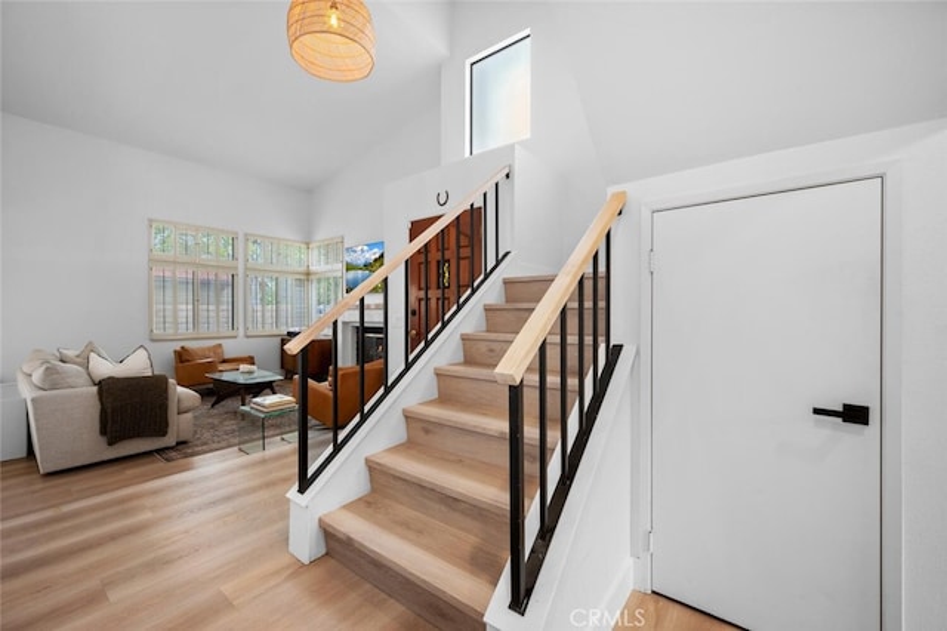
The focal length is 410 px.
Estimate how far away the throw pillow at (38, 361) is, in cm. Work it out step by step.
Endpoints: (20, 370), (55, 352)
Physical span ≈ 39.3 cm
Span in pixels = √((55 − 20)² + (370 − 352)²) = 39 px
Depth = focal length × physical span / span in pixels = 410 × 39.3 / 39 = 413.2 cm
